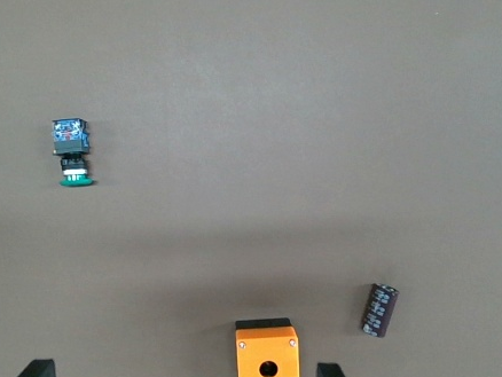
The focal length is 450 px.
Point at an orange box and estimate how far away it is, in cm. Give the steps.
Location: (266, 343)
Edge pixels: (237, 361), (298, 358)
Apparent span = √((298 - 237)² + (361 - 358)²) = 61 px
Real span ≈ 7.2 cm
Depth = focal length × real span / apparent span = 450 × 7.2 / 61 = 53.1 cm
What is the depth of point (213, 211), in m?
0.562
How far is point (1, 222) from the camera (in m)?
0.565
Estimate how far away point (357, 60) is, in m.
0.537
